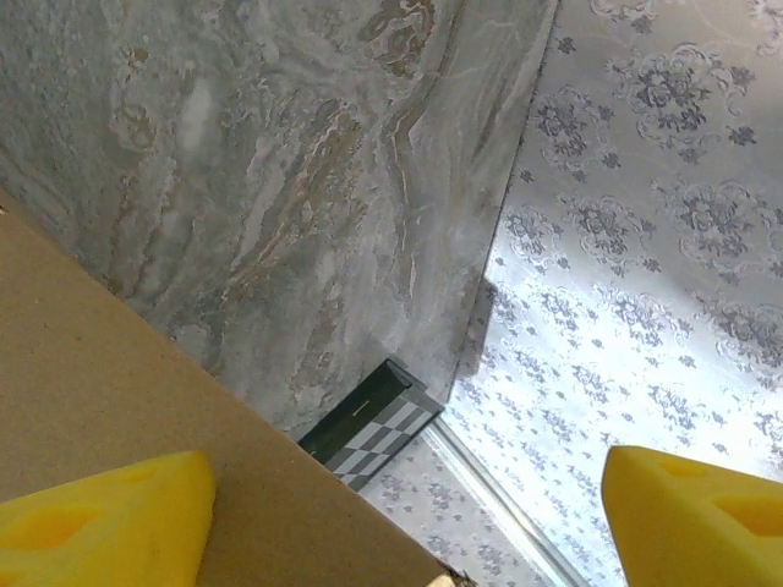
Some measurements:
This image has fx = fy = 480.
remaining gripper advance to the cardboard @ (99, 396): 1.2 centimeters.
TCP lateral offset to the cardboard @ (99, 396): Left by 6.4 centimeters.
